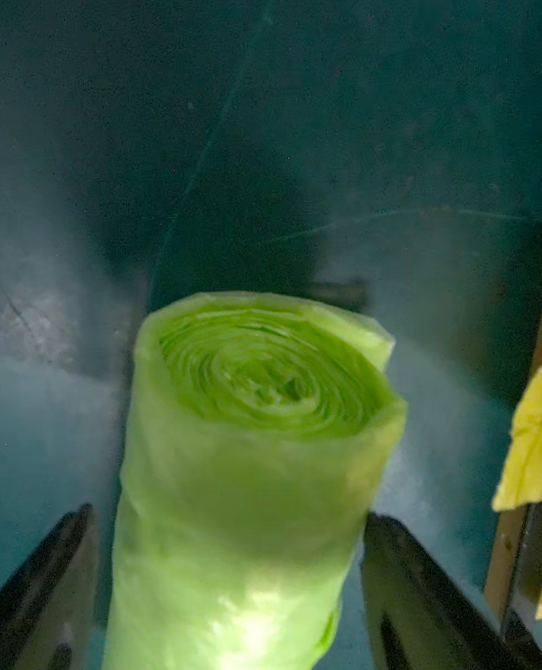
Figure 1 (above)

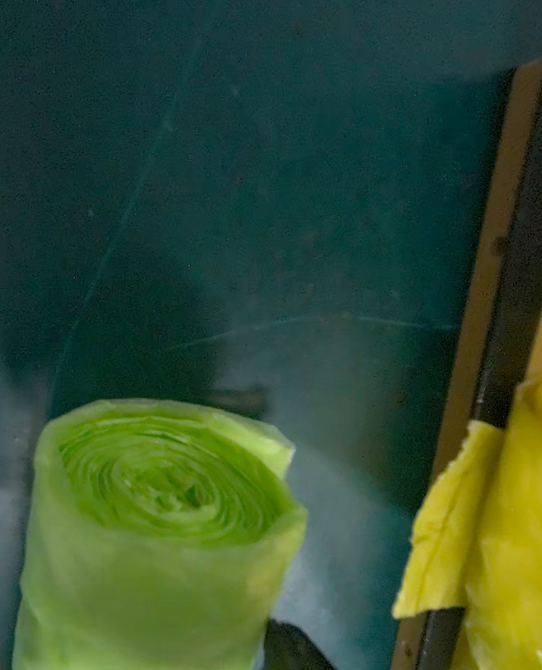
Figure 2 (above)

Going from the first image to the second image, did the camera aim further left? No.
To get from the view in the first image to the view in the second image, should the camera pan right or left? Right.
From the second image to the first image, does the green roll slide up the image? Yes.
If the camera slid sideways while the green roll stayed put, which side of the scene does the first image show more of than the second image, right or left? Left.
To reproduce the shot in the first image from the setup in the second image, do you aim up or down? Down.
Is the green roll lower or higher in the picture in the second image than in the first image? Lower.
